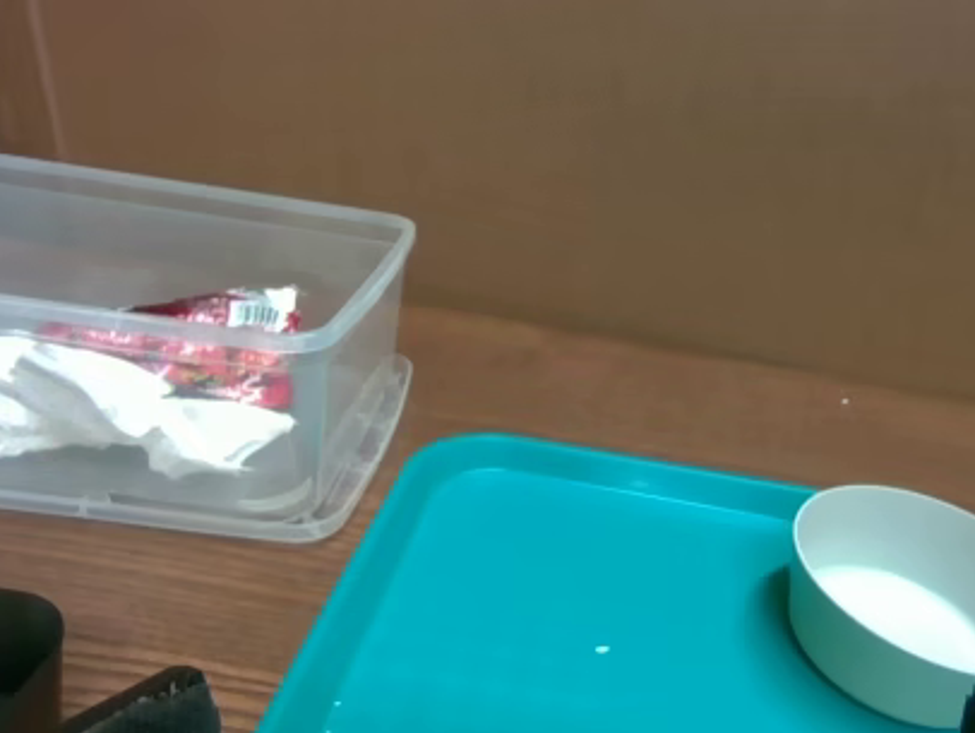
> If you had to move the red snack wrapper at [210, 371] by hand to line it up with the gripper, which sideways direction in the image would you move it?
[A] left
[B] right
B
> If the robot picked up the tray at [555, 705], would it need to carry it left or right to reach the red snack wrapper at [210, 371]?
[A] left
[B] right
A
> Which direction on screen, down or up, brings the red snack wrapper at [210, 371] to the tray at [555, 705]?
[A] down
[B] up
A
